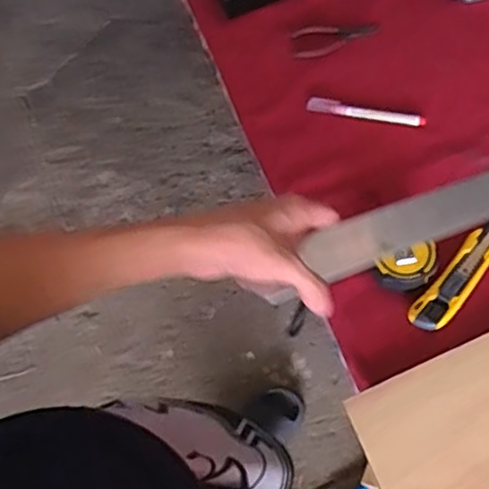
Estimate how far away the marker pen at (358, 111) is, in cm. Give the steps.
Edges: (306, 103), (426, 123)
Real size across the line of sight ≈ 14.4 cm
Apparent size = √((426 - 306)² + (123 - 103)²) = 122 px
Focal length ≈ 620 px
Distance = focal length × real size / apparent size = 620 × 14.4 / 122 = 73.2 cm
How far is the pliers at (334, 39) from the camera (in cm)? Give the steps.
Edges: (290, 40), (378, 28)
Real size across the line of sight ≈ 11.3 cm
Apparent size = √((378 - 290)² + (40 - 28)²) = 89 px
Distance = focal length × real size / apparent size = 620 × 11.3 / 89 = 78.7 cm
